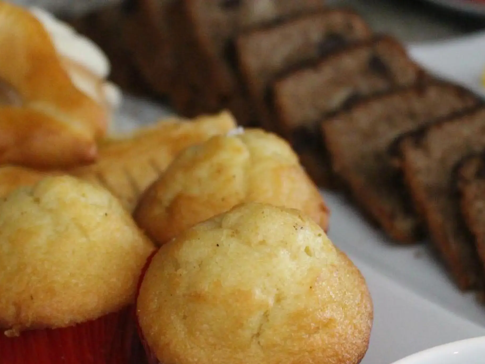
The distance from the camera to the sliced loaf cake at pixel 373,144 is 19.3 inches.
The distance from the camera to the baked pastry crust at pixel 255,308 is 12.4 inches.
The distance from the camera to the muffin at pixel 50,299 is 13.3 inches.
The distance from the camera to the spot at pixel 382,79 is 21.1 inches.
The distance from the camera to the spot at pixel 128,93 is 22.4 inches.
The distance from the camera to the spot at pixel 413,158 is 18.3 inches.
